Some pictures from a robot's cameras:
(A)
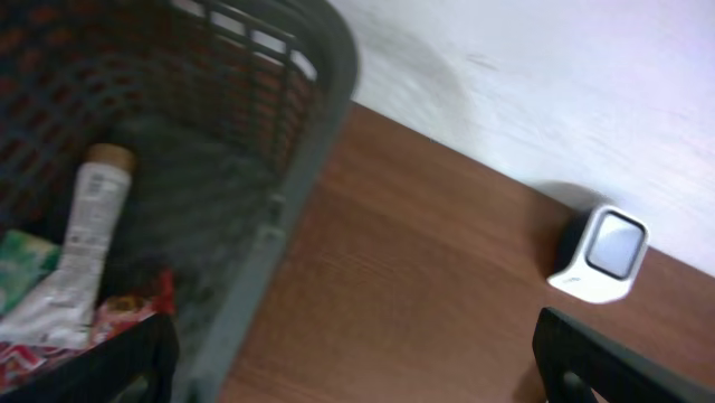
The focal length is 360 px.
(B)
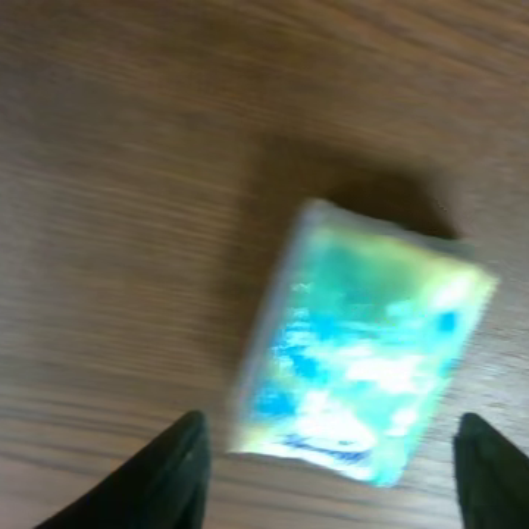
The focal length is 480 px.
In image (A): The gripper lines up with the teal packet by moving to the left.
